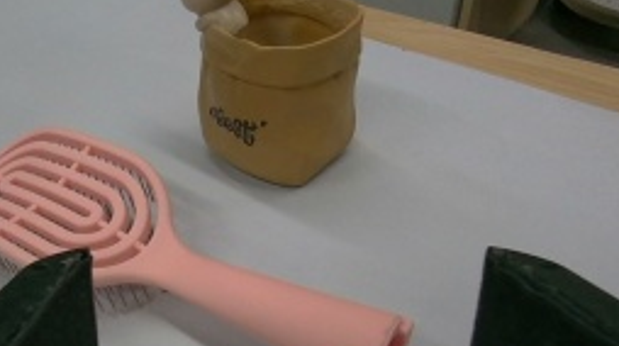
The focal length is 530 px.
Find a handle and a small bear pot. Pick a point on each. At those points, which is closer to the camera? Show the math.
Handle: at (347, 337), depth ≈ 16.9 cm
Small bear pot: at (279, 69), depth ≈ 22.9 cm
Comparison: 16.9 < 22.9
Answer: handle
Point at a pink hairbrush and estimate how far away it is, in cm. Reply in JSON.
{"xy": [64, 193], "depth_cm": 23.3}
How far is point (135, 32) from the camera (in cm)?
43.3
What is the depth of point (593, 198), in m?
0.255
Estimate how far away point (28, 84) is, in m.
0.382
